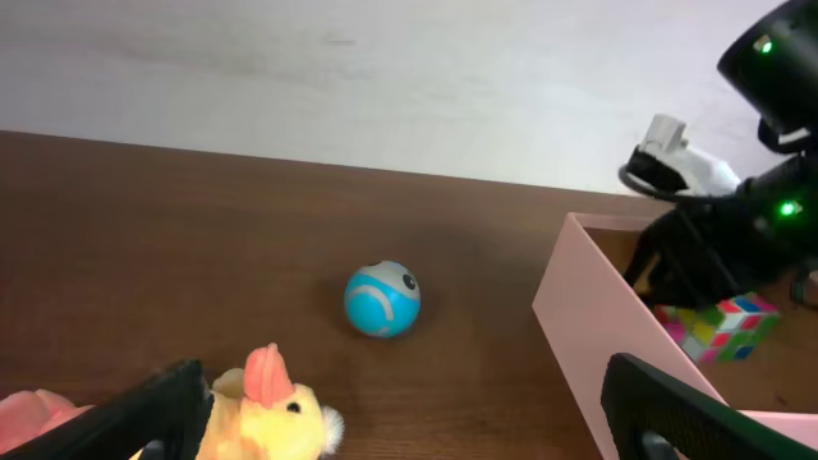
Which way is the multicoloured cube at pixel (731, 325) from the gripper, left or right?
Right, as far as I can tell.
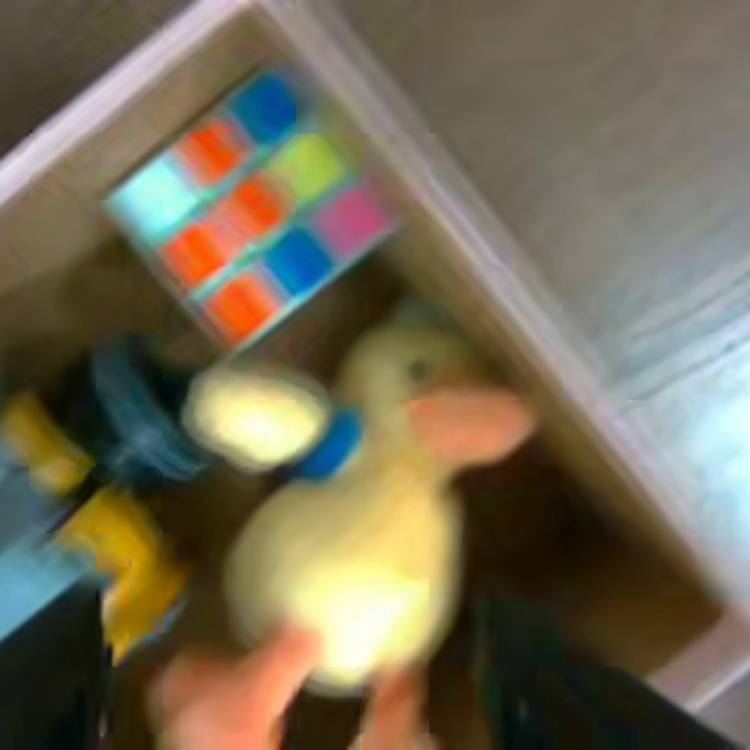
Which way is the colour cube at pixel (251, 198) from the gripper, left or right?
Left, as far as I can tell.
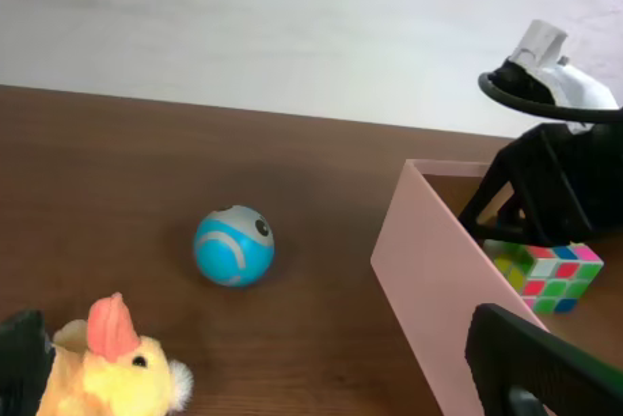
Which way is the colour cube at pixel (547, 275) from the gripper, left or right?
Right, as far as I can tell.
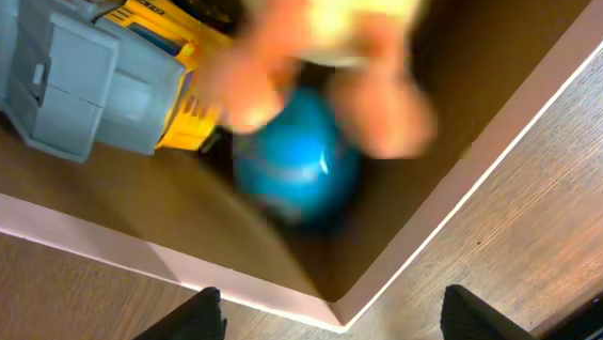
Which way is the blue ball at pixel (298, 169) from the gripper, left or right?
Left, as far as I can tell.
